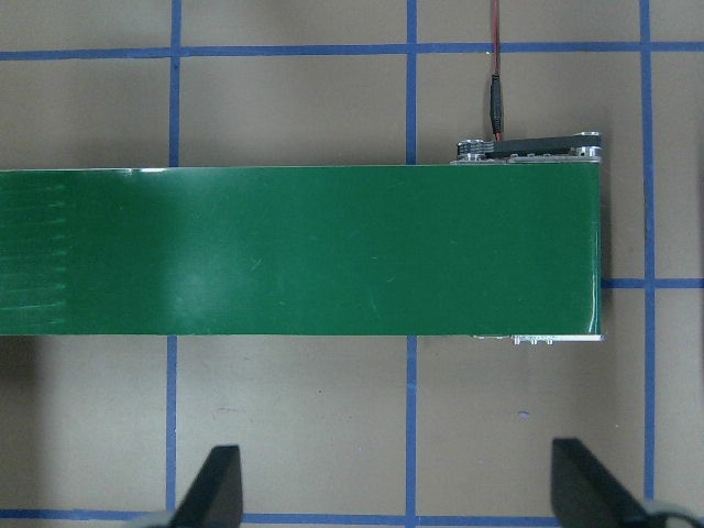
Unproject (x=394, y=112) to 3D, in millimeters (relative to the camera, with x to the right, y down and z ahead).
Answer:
(38, -152, 514)

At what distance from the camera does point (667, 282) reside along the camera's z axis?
50.7 cm

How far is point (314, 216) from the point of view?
0.448 meters

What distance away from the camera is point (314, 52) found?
0.516 metres

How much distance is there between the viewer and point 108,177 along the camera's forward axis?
0.451 metres

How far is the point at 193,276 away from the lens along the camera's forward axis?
44.9 cm

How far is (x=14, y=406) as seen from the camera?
519 mm

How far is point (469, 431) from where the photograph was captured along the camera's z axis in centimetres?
50.9

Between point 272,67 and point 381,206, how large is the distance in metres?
0.196

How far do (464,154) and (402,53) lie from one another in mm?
132

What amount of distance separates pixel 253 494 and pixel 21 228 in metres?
0.334

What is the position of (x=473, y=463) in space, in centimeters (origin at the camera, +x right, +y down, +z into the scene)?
(11.7, 20.1, 50.9)

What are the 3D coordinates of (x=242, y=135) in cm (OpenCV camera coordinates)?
(-11.6, -12.9, 51.7)

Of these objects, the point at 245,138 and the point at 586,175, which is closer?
the point at 586,175

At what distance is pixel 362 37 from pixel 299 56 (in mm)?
66

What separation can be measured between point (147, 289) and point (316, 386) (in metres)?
0.187

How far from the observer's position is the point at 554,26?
0.511 metres

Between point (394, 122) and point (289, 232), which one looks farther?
point (394, 122)

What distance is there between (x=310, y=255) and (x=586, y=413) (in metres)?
0.318

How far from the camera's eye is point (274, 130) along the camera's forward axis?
0.516 m

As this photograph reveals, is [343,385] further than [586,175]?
Yes
